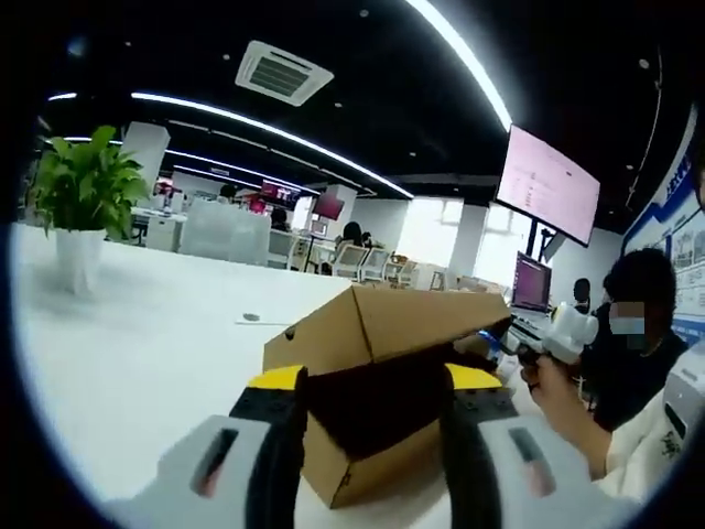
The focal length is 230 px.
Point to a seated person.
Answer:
(633,342)

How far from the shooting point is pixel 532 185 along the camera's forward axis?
2.433 ft

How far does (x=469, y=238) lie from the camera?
15.307ft

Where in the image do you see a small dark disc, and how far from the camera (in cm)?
(251,319), 45.0 cm

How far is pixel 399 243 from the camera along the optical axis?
5704 millimetres

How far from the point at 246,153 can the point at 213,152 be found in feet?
2.87

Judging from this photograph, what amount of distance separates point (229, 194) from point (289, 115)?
1.47 m

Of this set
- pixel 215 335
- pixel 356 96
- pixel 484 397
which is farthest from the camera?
pixel 356 96

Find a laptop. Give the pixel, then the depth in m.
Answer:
(532, 283), 0.831 m

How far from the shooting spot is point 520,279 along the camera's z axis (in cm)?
79.2

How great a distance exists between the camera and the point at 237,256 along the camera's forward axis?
38.39 inches

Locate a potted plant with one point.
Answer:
[82, 198]

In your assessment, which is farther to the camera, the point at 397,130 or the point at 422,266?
the point at 422,266

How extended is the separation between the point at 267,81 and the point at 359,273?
2.89 metres

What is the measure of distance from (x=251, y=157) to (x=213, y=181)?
117.9cm

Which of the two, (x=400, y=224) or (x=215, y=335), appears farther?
(x=400, y=224)

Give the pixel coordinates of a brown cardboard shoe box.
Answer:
(369, 463)

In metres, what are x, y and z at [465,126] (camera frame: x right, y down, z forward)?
(1.216, -1.779, 2.345)

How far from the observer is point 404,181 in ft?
15.73

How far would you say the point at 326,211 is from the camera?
3671mm

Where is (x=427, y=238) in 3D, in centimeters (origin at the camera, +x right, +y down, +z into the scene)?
(139.8, -68.6, 534.2)

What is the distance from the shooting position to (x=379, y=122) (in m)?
2.75

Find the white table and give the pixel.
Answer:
(154, 342)
